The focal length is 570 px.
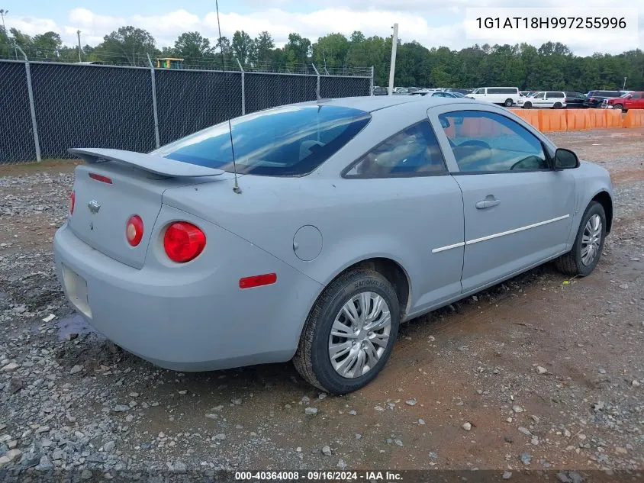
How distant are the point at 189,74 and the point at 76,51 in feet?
8.04

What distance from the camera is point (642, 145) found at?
18430mm

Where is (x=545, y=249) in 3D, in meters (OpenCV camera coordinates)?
(1.75, 0.06, 4.49)

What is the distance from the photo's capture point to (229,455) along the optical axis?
103 inches

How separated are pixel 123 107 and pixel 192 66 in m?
1.98

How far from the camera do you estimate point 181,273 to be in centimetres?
253

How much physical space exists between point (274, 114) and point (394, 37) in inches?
313

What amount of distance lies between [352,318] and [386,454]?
70 centimetres

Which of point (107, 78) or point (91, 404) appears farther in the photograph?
point (107, 78)

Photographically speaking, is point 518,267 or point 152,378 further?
point 518,267

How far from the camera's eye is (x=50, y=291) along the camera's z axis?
4.47 metres

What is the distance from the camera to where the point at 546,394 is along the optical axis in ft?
10.4

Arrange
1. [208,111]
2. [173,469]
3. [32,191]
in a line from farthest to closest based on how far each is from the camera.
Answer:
1. [208,111]
2. [32,191]
3. [173,469]

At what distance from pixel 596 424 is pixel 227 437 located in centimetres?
185

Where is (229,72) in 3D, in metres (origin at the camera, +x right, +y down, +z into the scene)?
(-2.22, -4.03, 13.71)

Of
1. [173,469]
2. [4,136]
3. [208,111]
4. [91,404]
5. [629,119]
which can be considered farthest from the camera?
[629,119]

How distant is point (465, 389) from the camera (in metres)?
3.22

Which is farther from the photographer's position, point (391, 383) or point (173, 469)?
point (391, 383)

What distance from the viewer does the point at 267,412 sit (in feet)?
9.73

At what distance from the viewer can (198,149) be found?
3483 mm

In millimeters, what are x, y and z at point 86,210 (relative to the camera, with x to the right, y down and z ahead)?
(-1285, -171, 3130)

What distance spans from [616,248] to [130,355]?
16.7ft

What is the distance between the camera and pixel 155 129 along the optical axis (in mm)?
13057
